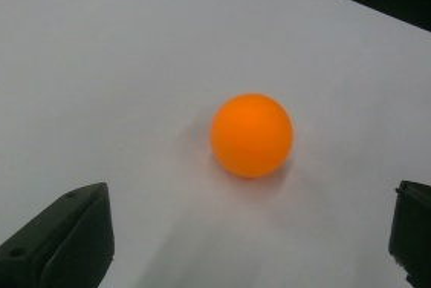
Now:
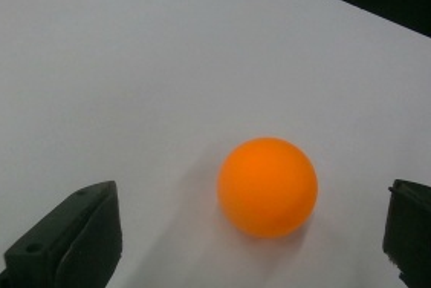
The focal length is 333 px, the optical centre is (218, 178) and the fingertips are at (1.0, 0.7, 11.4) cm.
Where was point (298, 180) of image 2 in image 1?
[276, 124]
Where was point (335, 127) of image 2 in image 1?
[314, 95]
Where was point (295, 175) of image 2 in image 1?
[274, 121]
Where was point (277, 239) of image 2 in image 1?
[262, 182]
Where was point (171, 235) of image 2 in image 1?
[169, 188]
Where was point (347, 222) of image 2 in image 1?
[323, 170]
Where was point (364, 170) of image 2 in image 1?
[338, 129]
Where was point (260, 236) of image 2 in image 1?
[248, 176]
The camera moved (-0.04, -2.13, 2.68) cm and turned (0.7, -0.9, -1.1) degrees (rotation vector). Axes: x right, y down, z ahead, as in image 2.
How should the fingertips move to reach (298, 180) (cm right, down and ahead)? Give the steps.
Same point in image 1: (276, 124)
Lens distortion: small
Corrected for the turn = (276, 124) rotated by (-0.7, 0.9, 1.1) degrees = (282, 129)
Disparity in y = 129 - 180 = -51 px
Pixels from centre = 129 - 178 = -49 px
Depth = (focal length * move down - pixels from centre * move ahead) / disparity = (333 * (-2.13) - (-49) * 2.68) / (-51) = (-709.29 - (-131.32)) / (-51) = -577.97 / (-51) = 11.3 cm
Right of the camera = (x - centre x) * depth / focal length = (298 - 218) * 11.3 / 333 = 2.7 cm
Down from the camera = (y - centre y) * depth / focal length = (180 - 178) * 11.3 / 333 = 0.1 cm
Offset = (right, down, depth) - fingertips = (2.7, 0.1, 11.3) - (1.0, 0.7, 11.4) = (1.7, -0.6, -0.1) cm
Between the fingers? yes
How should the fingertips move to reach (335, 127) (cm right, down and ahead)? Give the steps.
Same point in image 1: (314, 95)
Lens distortion: small
Corrected for the turn = (314, 95) rotated by (-0.7, 0.9, 1.1) degrees = (321, 101)
Disparity in y = 101 - 127 = -26 px
Pixels from centre = 101 - 178 = -77 px
Depth = (focal length * move down - pixels from centre * move ahead) / disparity = (333 * (-2.13) - (-77) * 2.68) / (-26) = (-709.29 - (-206.36)) / (-26) = -502.93 / (-26) = 19.3 cm
Right of the camera = (x - centre x) * depth / focal length = (335 - 218) * 19.3 / 333 = 6.8 cm
Down from the camera = (y - centre y) * depth / focal length = (127 - 178) * 19.3 / 333 = -3.0 cm
Offset = (right, down, depth) - fingertips = (6.8, -3.0, 19.3) - (1.0, 0.7, 11.4) = (5.8, -3.7, 7.9) cm
Between the fingers? no
